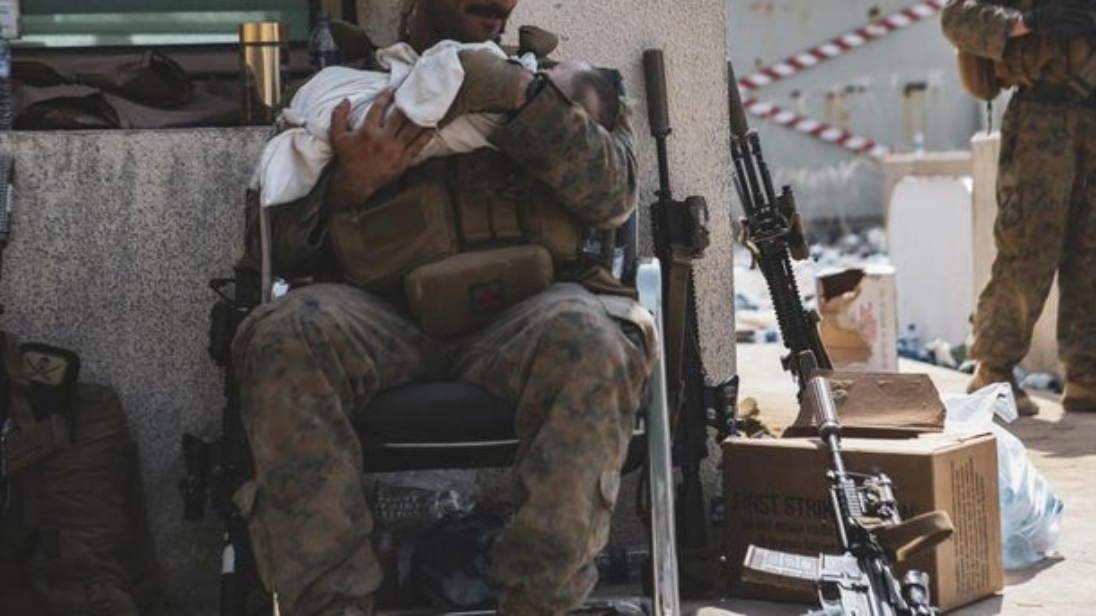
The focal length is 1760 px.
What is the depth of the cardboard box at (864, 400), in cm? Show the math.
Edges: (799, 405), (945, 407)
Actual size ≈ 33.5 cm
Size in the image = √((945 − 799)² + (407 − 405)²) = 146 px
Depth = focal length × actual size / size in the image = 1760 × 33.5 / 146 = 403.8 cm
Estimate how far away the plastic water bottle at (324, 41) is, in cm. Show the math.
Edges: (320, 13), (331, 66)
Actual size ≈ 12.3 cm
Size in the image = √((331 − 320)² + (66 − 13)²) = 54 px
Depth = focal length × actual size / size in the image = 1760 × 12.3 / 54 = 400.9 cm
